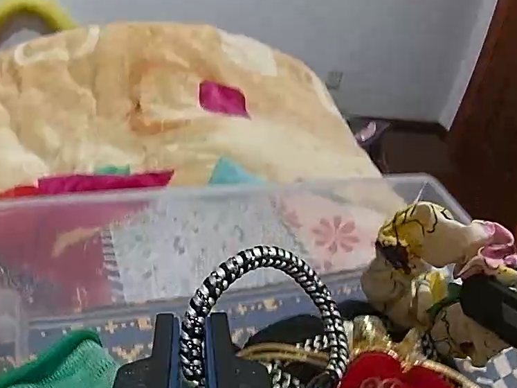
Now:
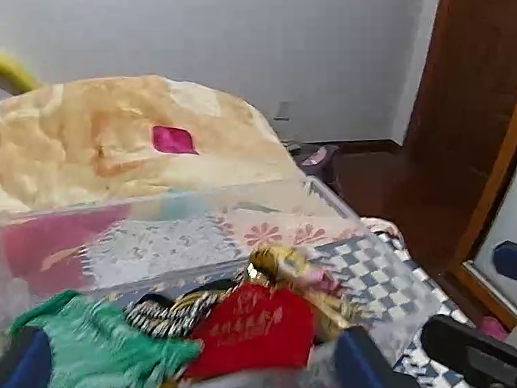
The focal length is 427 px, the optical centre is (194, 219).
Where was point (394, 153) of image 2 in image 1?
[441, 138]
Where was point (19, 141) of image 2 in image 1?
[43, 87]
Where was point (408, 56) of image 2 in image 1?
[465, 39]
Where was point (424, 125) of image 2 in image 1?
[476, 113]
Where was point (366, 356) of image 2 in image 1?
on the gripper
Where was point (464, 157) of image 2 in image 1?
[513, 152]
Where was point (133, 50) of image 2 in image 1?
[179, 0]
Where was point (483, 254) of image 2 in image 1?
out of view
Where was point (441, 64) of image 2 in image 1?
[498, 52]
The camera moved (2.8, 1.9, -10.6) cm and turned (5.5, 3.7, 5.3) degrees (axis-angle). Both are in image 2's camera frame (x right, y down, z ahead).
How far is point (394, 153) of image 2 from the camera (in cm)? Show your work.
In image 1: (441, 138)
Lens distortion: too large to triangulate
Depth ≈ 237.2 cm
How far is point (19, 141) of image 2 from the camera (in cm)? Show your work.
In image 1: (43, 87)
Lens distortion: too large to triangulate
Depth ≈ 72.1 cm
